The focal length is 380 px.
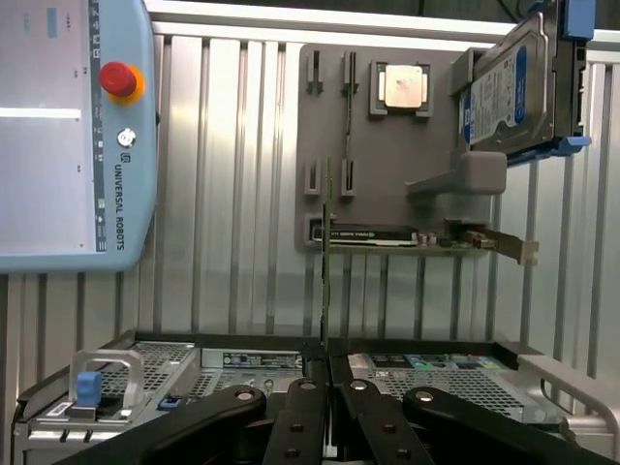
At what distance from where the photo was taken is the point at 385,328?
0.410 m

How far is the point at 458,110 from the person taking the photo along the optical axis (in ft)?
1.316

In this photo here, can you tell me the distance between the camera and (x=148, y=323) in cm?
39.7

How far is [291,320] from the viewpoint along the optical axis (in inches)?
15.95

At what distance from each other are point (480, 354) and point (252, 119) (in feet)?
1.122

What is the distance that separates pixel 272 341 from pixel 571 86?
32.9 cm

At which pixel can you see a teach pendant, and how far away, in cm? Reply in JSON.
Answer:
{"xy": [68, 135], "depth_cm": 35.8}

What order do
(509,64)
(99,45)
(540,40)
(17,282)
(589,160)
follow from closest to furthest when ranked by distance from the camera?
(540,40) → (509,64) → (99,45) → (17,282) → (589,160)

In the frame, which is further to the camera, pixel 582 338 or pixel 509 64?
pixel 582 338

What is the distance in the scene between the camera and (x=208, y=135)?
39.7 cm

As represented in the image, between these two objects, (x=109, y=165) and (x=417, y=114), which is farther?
(x=417, y=114)

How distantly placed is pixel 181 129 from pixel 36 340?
0.878 ft

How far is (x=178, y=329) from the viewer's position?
1.307 feet

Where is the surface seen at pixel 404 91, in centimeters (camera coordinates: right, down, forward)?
(9.6, -14.7, 38.4)

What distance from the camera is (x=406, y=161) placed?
40.0cm

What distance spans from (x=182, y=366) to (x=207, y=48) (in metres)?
0.319

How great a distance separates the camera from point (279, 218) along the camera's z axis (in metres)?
0.402

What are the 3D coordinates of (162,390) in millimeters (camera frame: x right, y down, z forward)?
(-109, 114, 282)

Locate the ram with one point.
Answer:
(327, 262)
